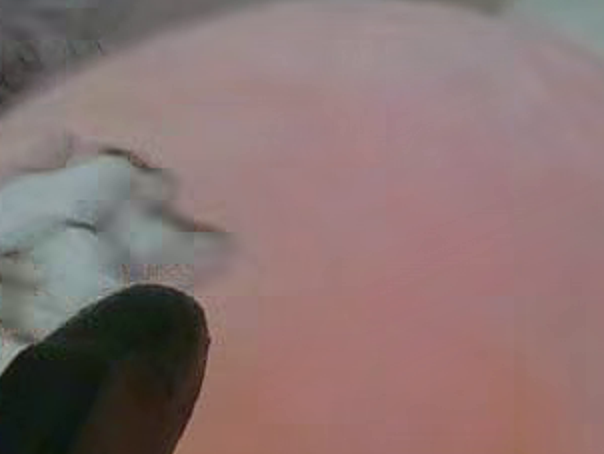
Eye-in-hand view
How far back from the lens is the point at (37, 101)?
Its depth is about 266 mm.
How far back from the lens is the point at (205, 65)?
Its depth is about 282 mm.
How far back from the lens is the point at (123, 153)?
Its depth is about 230 mm.
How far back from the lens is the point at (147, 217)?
Its depth is about 206 mm.
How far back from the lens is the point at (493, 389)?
Its depth is about 184 mm.
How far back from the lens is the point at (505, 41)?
Its depth is about 358 mm.
